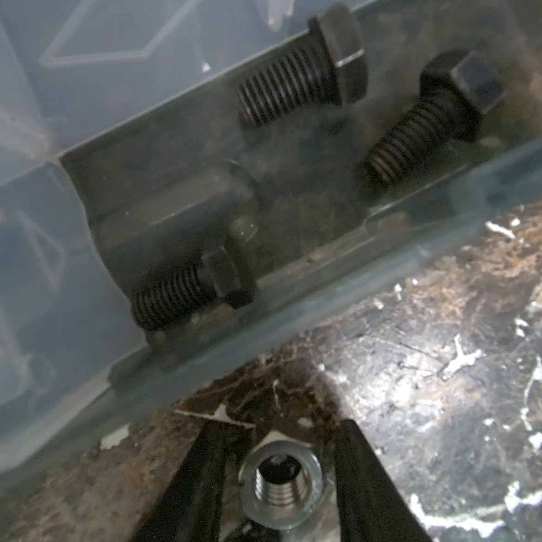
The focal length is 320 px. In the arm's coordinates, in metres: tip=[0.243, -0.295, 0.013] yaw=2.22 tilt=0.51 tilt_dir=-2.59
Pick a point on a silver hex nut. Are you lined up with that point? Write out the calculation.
Silver hex nut: pixel (283, 486)
Going straight down, the gripper lands at: (276, 443)
Offset right in the picture: about 0.002 m
Offset up in the picture: about -0.014 m
Picture right, in the arm's axes = (cos(yaw), sin(yaw)) = (cos(2.22), sin(2.22)) = (-0.605, 0.797)
Picture up, in the arm's axes = (-sin(yaw), cos(yaw)) = (-0.797, -0.605)
Move = offset right * picture right + offset up * picture up = 0.002 * (-0.605, 0.797) + (-0.014) * (-0.797, -0.605) = (0.010, 0.010) m
New position = tip + move = (0.243, -0.295) + (0.010, 0.010) = (0.253, -0.285) m
Distance to move = sqrt(0.010^2 + 0.010^2) = 0.014 m
Lined up (within 0.02 m)? 0.014 < 0.02, so yes
